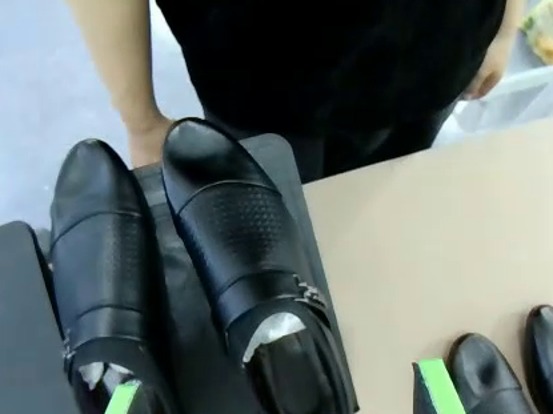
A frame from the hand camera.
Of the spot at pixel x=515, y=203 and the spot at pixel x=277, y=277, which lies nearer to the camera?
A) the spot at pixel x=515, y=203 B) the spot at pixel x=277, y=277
B
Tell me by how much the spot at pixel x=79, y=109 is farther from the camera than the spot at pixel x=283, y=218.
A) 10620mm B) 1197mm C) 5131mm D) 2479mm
B
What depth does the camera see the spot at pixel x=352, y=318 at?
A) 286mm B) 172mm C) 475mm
C
